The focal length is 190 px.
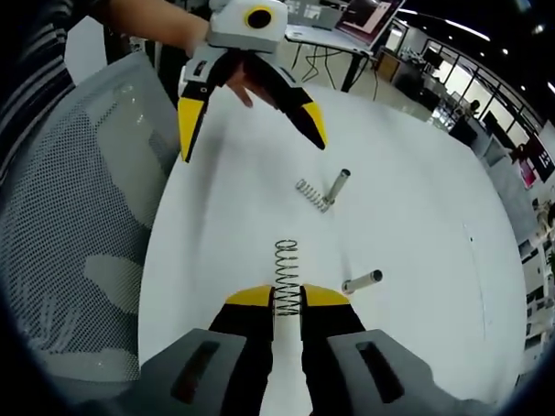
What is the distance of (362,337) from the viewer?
0.052 metres

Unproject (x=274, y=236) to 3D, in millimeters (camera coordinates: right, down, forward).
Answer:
(-4, 32, 216)

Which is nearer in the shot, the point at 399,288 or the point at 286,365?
the point at 286,365

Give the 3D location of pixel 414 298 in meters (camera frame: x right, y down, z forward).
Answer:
(0.182, 0.123, 0.192)

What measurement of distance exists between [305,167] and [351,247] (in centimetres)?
13.5

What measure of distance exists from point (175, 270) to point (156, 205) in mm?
112

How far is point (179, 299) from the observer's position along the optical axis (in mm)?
161

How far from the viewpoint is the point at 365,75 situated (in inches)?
136.60

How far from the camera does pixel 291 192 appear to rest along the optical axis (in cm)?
25.3

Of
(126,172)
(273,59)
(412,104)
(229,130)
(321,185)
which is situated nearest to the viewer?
(273,59)

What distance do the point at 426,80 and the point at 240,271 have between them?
557.4cm

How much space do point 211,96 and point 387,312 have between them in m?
0.508

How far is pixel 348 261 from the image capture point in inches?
8.35

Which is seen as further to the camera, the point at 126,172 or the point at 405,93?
the point at 405,93

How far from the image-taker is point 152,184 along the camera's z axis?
232 mm

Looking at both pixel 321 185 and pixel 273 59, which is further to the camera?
pixel 321 185

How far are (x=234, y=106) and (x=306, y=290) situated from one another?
37.1cm

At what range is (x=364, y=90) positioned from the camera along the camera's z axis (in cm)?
275.7

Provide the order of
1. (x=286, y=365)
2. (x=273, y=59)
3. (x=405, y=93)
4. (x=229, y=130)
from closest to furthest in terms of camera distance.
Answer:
(x=286, y=365)
(x=273, y=59)
(x=229, y=130)
(x=405, y=93)

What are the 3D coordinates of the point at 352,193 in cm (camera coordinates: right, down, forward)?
(11.0, -2.1, 27.0)

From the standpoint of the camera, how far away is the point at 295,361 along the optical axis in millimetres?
145

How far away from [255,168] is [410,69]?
5434 millimetres

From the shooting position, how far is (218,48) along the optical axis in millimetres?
137
